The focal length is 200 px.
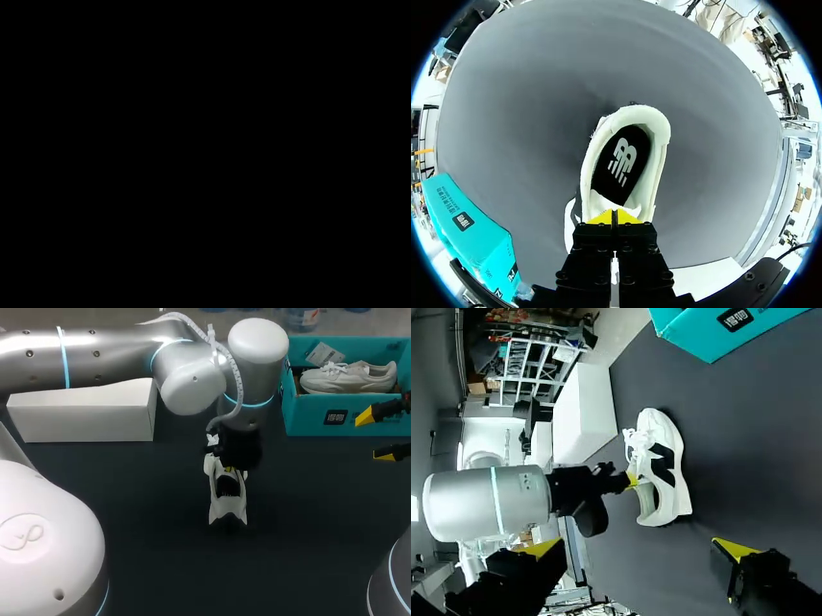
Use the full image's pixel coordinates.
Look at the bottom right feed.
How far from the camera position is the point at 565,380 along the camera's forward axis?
413.5cm

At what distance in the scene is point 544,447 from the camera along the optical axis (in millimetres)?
1628

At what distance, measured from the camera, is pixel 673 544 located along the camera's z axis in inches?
18.51

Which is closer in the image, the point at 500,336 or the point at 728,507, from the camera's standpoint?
the point at 728,507

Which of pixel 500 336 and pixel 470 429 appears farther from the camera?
pixel 470 429

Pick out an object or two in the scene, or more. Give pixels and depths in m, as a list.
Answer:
- shoe (660,471): 0.422 m

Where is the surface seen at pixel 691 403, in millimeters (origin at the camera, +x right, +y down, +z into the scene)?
(171, -137, 428)

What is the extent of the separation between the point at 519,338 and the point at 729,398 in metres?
3.463

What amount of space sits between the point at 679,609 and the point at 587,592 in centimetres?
195.7

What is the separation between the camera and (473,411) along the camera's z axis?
13.408 feet

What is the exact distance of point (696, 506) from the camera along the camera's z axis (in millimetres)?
414

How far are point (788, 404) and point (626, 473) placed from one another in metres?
0.331

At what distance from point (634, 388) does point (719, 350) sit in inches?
13.14

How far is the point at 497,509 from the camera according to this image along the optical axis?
0.218 meters

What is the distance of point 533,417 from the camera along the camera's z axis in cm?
345.2

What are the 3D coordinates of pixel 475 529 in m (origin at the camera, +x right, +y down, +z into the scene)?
(-0.187, 0.085, 0.204)

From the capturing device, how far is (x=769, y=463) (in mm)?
274

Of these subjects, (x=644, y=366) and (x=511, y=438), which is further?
(x=511, y=438)
